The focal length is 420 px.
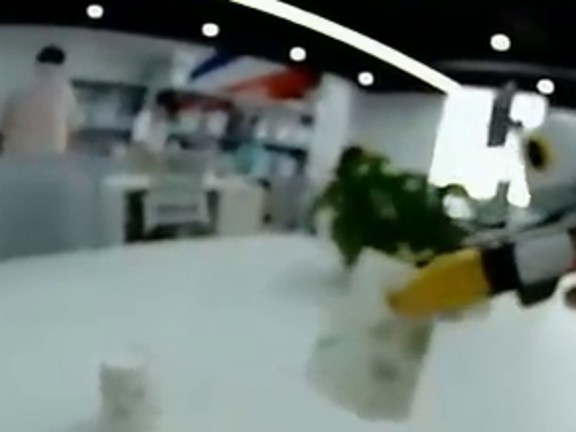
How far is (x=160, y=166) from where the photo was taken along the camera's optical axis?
139.35 inches

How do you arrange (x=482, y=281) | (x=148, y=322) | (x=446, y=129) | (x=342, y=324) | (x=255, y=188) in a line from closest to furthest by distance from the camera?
(x=482, y=281), (x=342, y=324), (x=148, y=322), (x=255, y=188), (x=446, y=129)

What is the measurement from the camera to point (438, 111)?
5.747 m

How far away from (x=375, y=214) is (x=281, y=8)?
146.39 inches

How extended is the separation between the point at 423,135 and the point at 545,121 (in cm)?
605.4

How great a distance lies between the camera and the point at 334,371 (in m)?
0.215

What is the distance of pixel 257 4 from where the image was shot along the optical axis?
377.3 centimetres

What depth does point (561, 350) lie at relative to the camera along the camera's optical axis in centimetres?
66.1

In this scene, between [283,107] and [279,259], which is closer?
[279,259]

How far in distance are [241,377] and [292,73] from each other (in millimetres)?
6100

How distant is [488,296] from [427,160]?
5986 millimetres

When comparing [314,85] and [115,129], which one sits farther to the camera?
[314,85]

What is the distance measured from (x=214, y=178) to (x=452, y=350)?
3062 millimetres

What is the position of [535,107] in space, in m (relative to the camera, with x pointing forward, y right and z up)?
(4.790, 3.158, 1.607)

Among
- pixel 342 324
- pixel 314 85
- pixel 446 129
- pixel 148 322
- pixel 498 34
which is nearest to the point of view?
pixel 342 324

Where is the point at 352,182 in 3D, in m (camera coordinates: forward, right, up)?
(0.834, 0.126, 0.068)

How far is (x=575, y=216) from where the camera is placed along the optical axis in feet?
0.669

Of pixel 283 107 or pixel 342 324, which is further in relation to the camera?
pixel 283 107

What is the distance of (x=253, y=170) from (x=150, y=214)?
1.475 meters

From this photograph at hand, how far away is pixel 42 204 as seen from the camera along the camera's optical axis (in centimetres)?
98.1

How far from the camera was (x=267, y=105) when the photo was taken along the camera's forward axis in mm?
5929

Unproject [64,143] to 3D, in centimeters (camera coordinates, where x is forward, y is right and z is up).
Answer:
(226.6, -135.9, 49.7)

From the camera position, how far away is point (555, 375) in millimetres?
549
